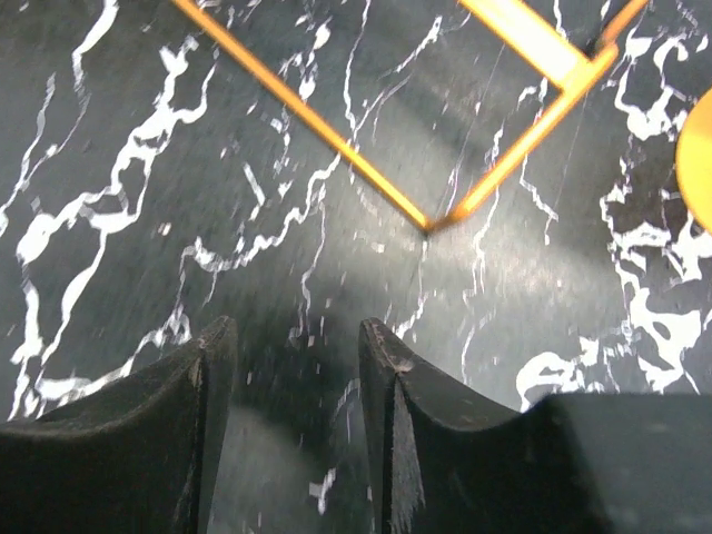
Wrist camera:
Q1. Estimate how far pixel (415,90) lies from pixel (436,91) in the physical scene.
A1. Somewhere around 0.3 inches.

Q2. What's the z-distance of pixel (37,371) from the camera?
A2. 7.6 inches, roughly.

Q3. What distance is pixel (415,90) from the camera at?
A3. Depth: 7.7 inches.

